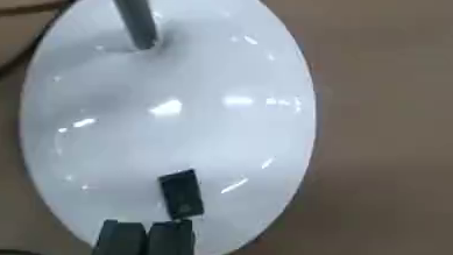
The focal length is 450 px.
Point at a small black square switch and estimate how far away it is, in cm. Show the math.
Pixel: (179, 193)
Endpoints: (165, 200), (200, 190)
Size in the image = √((200 − 165)² + (200 − 190)²) = 36 px
Real size ≈ 1.5 cm
Depth = focal length × real size / size in the image = 450 × 1.5 / 36 = 18.8 cm
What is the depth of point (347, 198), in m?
0.212
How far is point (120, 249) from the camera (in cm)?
12.3
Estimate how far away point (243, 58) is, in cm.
21.2
